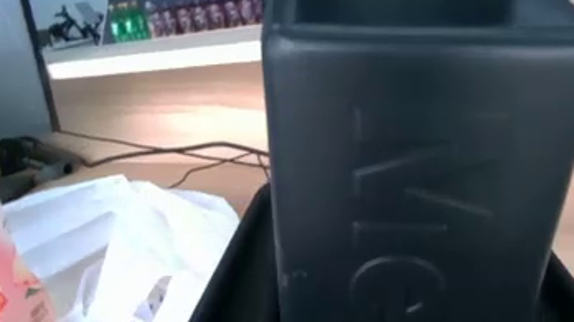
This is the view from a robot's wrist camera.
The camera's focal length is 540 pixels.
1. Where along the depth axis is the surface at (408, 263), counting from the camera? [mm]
66mm
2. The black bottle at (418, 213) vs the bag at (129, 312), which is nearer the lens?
the black bottle
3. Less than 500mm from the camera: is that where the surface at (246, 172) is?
no
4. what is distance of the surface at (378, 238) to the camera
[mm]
65mm
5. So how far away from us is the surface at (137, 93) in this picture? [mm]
783mm
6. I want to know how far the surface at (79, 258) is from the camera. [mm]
528mm
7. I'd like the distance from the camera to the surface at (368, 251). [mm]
66mm
